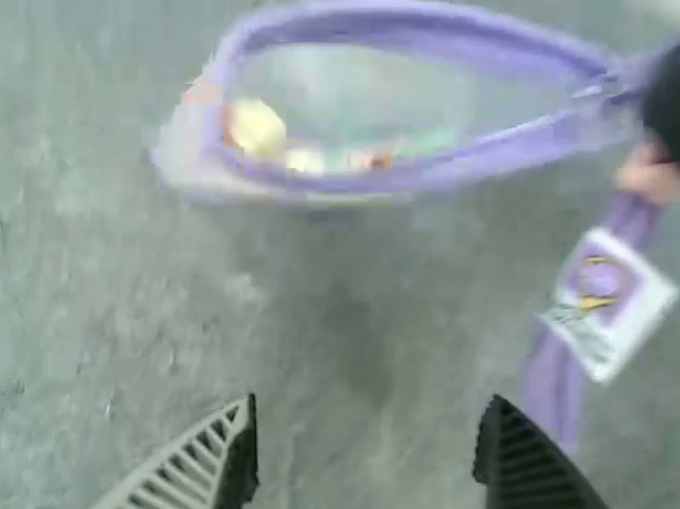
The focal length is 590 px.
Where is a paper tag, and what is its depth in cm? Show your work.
Location: (612, 301)
Edges: (567, 344), (641, 257)
Span in pixels = √((641 - 567)² + (344 - 257)²) = 114 px
Actual span ≈ 2.8 cm
Depth = focal length × actual span / span in pixels = 590 × 2.8 / 114 = 14.5 cm
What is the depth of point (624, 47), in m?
0.44
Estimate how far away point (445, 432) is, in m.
0.34
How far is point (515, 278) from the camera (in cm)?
37.4
